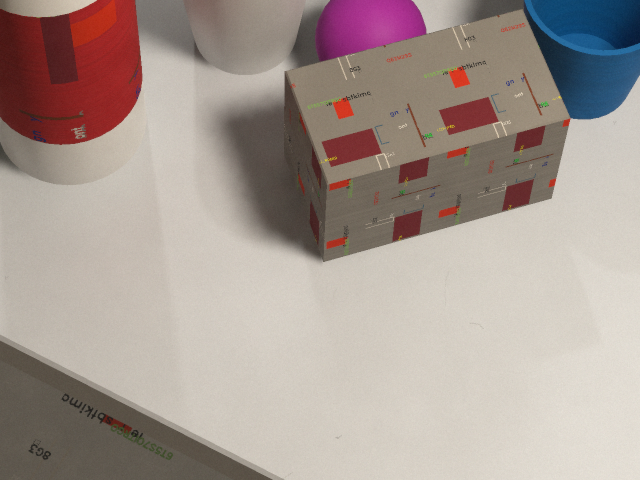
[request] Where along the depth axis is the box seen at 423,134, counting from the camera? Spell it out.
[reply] one hundred centimetres
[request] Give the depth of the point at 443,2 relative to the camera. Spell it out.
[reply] one hundred thirteen centimetres
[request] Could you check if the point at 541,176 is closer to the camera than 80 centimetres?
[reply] no
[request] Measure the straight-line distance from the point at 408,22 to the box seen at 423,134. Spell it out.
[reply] nine centimetres
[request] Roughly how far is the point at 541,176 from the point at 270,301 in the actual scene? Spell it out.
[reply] fifteen centimetres
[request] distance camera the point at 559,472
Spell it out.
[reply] one hundred one centimetres
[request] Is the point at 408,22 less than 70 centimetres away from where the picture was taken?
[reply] no
